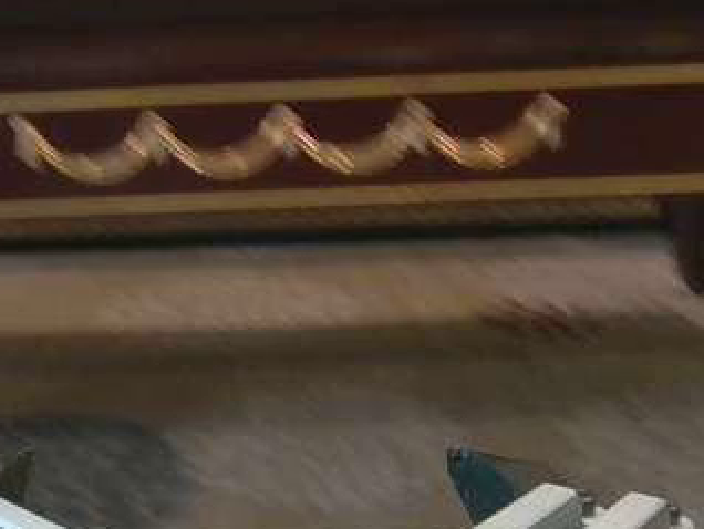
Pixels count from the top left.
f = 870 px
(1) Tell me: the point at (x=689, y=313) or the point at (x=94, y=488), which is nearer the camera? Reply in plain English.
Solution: The point at (x=94, y=488), it seems.
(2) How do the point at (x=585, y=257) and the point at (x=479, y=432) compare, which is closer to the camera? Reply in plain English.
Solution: The point at (x=479, y=432), by the look of it.
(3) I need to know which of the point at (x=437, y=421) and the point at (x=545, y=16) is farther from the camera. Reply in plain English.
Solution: The point at (x=437, y=421), I'd say.
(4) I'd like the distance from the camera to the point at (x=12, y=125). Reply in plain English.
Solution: 27.5 inches.
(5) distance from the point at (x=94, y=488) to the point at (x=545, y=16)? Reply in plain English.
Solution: Looks like 24.7 inches.
